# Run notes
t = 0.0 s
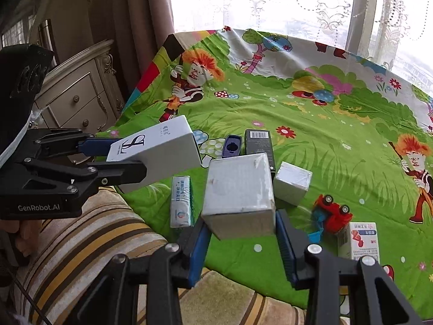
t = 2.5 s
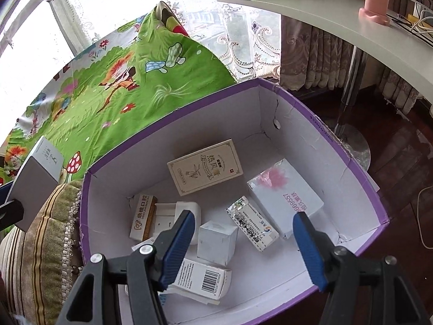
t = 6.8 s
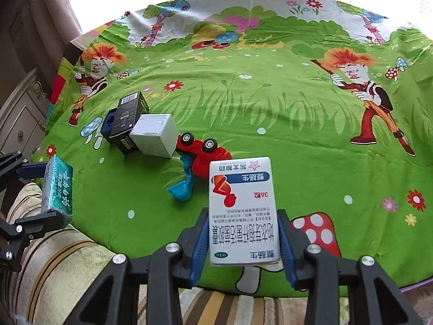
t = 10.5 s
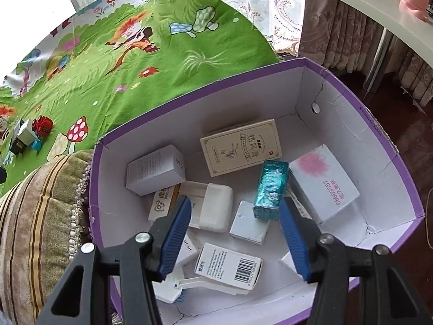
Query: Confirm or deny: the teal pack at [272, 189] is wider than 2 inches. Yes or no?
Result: no
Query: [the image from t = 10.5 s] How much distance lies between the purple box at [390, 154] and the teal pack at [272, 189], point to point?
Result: approx. 5.4 inches
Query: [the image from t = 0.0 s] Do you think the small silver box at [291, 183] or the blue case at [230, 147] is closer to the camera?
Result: the small silver box
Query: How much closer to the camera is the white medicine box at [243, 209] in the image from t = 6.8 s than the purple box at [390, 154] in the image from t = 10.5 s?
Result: 2.0 inches
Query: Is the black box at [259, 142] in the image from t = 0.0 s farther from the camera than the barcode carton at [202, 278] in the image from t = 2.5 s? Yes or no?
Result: yes
